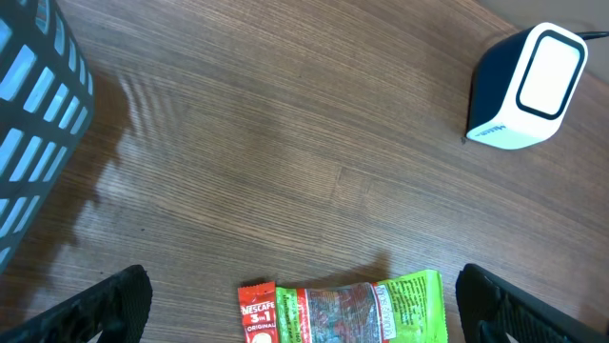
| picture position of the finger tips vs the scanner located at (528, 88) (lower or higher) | lower |
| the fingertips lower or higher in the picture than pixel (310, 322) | higher |
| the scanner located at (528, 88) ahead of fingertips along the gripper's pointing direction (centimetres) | 26.7 |
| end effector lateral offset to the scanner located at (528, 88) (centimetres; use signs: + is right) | 24.1 |
